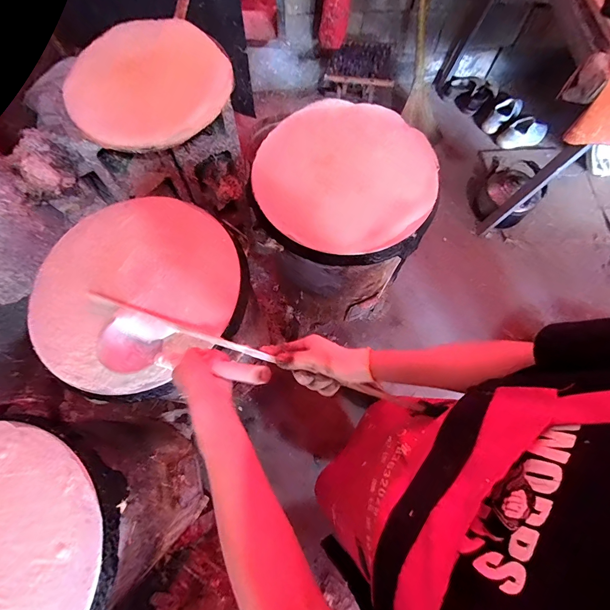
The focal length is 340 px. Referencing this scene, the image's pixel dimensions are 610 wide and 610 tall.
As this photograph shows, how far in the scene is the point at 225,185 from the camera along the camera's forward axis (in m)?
1.09

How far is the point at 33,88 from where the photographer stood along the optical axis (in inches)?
56.27

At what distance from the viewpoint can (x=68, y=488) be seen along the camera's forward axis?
1.659 feet

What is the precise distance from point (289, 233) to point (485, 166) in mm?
1625

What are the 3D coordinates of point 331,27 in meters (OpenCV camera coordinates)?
(0.119, -1.234, 1.505)

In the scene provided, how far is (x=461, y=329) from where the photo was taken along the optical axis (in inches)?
58.85

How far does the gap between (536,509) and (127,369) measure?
0.54 meters

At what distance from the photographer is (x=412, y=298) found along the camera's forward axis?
1492 millimetres

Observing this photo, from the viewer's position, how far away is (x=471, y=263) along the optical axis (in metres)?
1.59

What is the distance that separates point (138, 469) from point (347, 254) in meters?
0.58

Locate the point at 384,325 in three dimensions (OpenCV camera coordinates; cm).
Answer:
(33.9, 8.8, 144.8)

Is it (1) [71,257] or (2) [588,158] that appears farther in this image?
(2) [588,158]

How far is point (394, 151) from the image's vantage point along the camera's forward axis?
724mm

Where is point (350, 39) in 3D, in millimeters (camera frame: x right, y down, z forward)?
(210, -1225, 1562)

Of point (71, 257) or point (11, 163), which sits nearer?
point (71, 257)

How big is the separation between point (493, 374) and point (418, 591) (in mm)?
278

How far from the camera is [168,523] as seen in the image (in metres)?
0.74

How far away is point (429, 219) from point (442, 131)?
1.49 meters

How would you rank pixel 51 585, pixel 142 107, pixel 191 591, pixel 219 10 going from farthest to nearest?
pixel 219 10 → pixel 191 591 → pixel 142 107 → pixel 51 585

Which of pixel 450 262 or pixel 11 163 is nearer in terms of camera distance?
pixel 11 163

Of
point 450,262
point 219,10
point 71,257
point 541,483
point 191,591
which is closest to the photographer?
point 541,483

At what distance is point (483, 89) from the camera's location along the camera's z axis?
1.81 m

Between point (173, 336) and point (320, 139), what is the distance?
1.655ft
